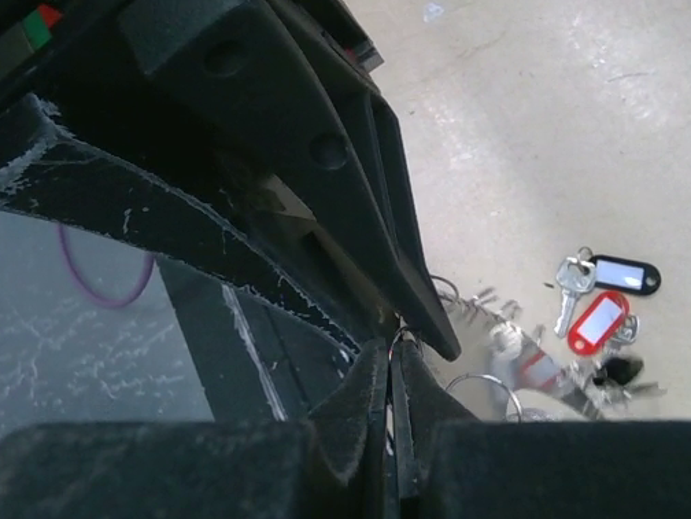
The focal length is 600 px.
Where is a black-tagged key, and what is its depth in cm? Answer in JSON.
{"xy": [628, 276], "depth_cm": 39.3}
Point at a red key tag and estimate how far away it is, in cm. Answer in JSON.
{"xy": [608, 310], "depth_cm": 39.3}
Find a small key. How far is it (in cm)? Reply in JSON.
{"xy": [575, 272], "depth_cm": 40.5}
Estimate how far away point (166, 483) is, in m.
0.032
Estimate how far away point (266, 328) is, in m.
0.447
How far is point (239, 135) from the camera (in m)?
0.113
